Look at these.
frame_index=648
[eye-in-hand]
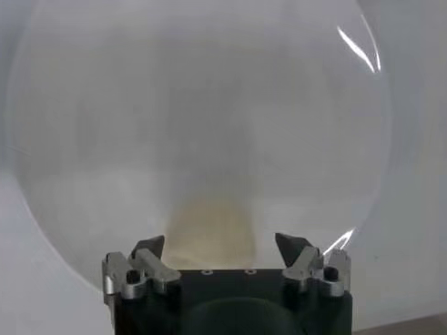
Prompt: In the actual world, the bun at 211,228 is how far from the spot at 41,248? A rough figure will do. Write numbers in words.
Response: Fourteen centimetres.

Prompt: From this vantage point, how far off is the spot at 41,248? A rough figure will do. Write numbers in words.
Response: Twenty-three centimetres.

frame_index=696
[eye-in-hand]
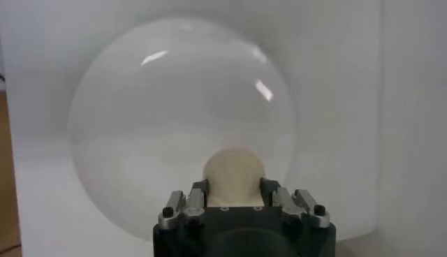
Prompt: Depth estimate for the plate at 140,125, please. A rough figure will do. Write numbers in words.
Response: Thirty-two centimetres.

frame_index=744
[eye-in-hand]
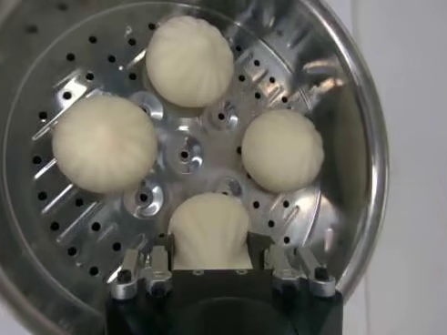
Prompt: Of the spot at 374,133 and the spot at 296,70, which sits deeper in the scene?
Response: The spot at 296,70.

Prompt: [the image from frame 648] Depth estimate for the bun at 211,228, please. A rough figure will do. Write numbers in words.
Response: Twenty-seven centimetres.

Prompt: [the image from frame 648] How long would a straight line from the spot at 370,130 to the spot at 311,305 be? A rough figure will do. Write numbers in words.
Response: Twenty centimetres.

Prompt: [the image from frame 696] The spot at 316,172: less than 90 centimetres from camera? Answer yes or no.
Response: Yes.

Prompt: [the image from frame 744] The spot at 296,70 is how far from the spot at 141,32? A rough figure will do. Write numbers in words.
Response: Fifteen centimetres.

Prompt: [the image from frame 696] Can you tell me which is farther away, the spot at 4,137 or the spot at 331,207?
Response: The spot at 4,137.

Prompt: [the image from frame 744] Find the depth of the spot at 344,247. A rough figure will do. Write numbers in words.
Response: Twenty-four centimetres.

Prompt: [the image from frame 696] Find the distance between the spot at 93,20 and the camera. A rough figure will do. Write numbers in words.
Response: Thirty centimetres.

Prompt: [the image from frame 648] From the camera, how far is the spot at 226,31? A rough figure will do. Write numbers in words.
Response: Twenty-five centimetres.

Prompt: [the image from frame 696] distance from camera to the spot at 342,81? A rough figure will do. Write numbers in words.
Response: Forty-one centimetres.

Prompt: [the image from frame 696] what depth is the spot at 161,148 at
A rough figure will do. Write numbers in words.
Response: Thirty-three centimetres.

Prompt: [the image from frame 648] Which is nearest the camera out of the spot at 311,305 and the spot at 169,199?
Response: The spot at 311,305.

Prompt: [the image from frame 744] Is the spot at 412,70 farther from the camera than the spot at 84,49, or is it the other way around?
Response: The spot at 412,70.

